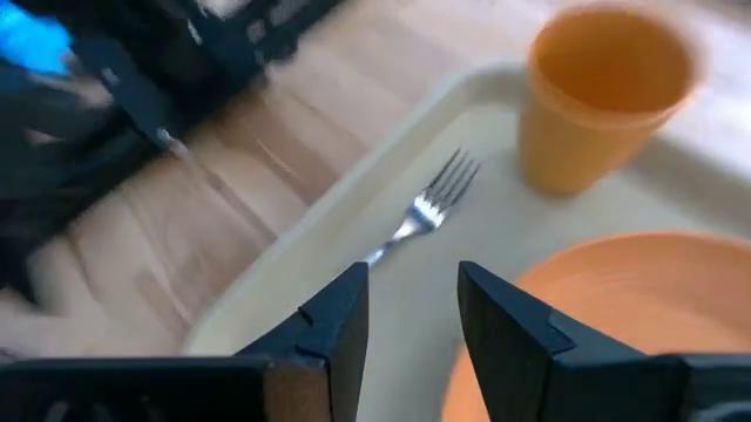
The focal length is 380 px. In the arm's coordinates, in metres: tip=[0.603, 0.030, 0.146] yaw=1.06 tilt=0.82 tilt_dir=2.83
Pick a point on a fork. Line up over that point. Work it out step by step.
Fork: at (425, 213)
Going straight down, the gripper lands at: (445, 339)
Error right in the picture ≈ -0.009 m
Error up in the picture ≈ 0.086 m
Picture right, in the arm's axes = (cos(yaw), sin(yaw)) = (cos(1.06), sin(1.06)) = (0.489, 0.872)
Picture up, in the arm's axes = (-sin(yaw), cos(yaw)) = (-0.872, 0.489)
Move = error right × picture right + error up × picture up = -0.009 × (0.489, 0.872) + 0.086 × (-0.872, 0.489) = (-0.079, 0.034) m
Goal = tip + move = (0.603, 0.030) + (-0.079, 0.034) = (0.524, 0.064) m
Distance to move = √((-0.079)² + 0.034²) = 0.086 m
Lined up to begin with (within 0.02 m)? 0.086 ≥ 0.02, so no
